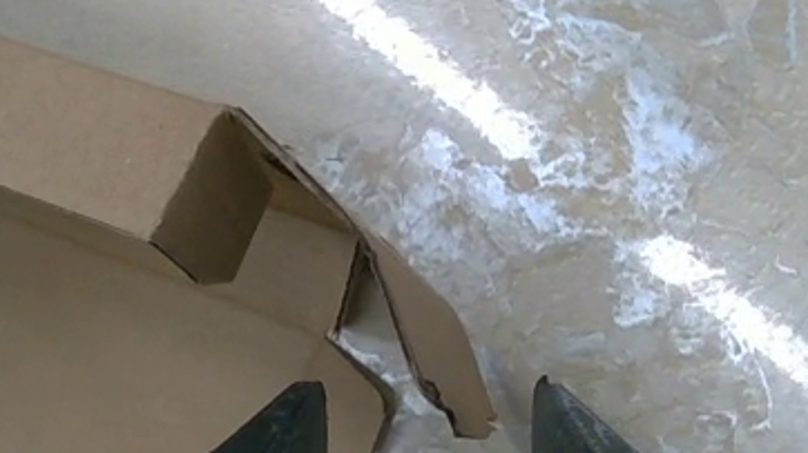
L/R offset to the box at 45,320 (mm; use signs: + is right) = -98
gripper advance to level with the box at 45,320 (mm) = 57
